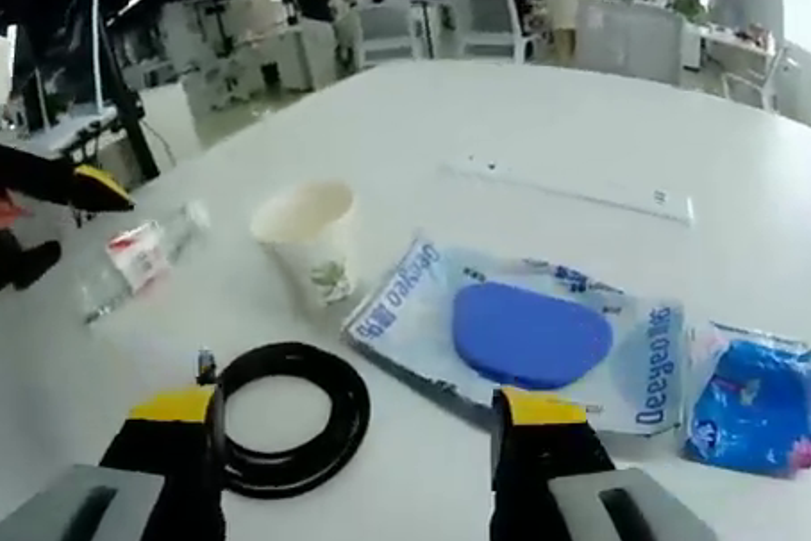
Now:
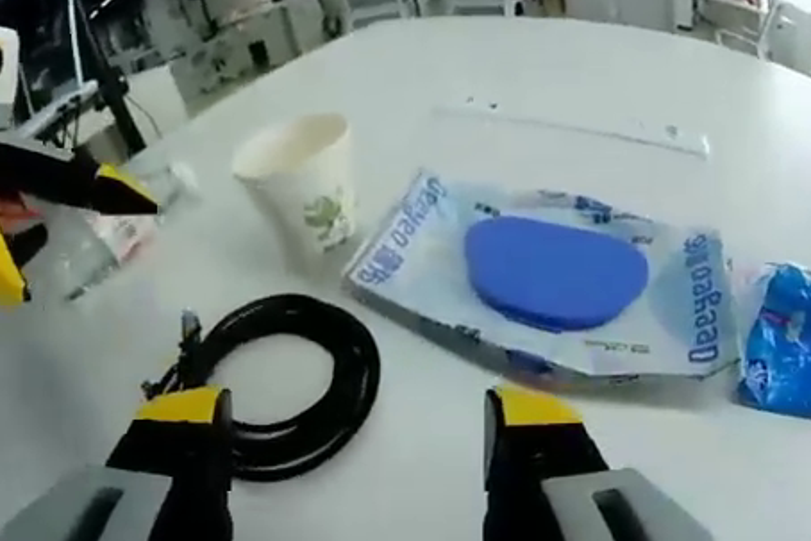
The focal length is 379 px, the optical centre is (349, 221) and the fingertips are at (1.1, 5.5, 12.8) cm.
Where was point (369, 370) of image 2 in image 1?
[360, 412]
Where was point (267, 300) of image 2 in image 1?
[273, 346]
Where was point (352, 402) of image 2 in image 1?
[344, 438]
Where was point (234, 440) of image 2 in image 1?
[230, 456]
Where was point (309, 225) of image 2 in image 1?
[315, 284]
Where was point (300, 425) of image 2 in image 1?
[297, 456]
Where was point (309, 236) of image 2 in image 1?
[315, 292]
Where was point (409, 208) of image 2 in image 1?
[405, 271]
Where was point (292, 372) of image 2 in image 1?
[292, 409]
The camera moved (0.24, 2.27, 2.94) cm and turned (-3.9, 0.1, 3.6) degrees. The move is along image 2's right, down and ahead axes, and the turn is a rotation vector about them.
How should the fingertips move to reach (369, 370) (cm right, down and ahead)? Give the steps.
Match in image 1: (360, 412)
Lens distortion: too large to triangulate
Depth: about 16.5 cm
Right of the camera: about 0.9 cm
Down from the camera: about 6.9 cm
Offset = (right, down, depth) - fingertips = (0.9, 6.9, 16.5) - (1.1, 5.5, 12.8) = (-0.2, 1.4, 3.7) cm
Between the fingers? no
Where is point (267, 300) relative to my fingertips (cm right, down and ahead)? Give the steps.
Match in image 1: (273, 346)
Lens distortion: too large to triangulate
Depth: about 21.4 cm
Right of the camera: about -4.8 cm
Down from the camera: about 4.6 cm
Offset = (right, down, depth) - fingertips = (-4.8, 4.6, 21.4) - (1.1, 5.5, 12.8) = (-5.9, -0.9, 8.6) cm
Between the fingers? no
